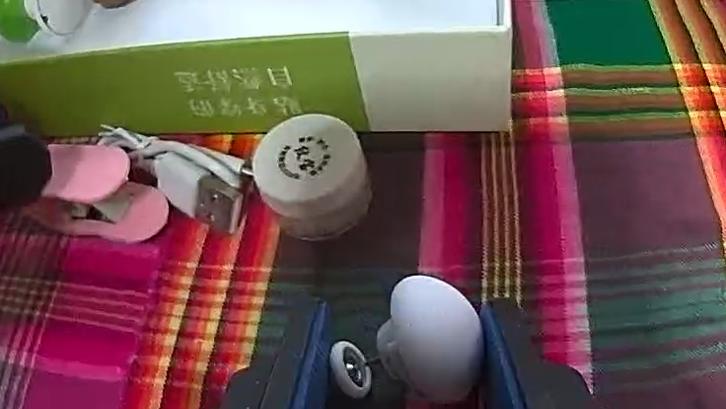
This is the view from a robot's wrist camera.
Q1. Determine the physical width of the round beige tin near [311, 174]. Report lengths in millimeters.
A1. approx. 26 millimeters

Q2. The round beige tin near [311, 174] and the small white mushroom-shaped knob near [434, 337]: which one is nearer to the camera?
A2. the small white mushroom-shaped knob

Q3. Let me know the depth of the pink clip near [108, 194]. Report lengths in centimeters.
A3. approx. 14.3 centimeters

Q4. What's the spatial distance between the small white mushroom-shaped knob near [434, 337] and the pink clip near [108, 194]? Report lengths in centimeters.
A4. approx. 9.1 centimeters

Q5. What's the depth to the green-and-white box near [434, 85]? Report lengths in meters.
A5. approx. 0.149 meters

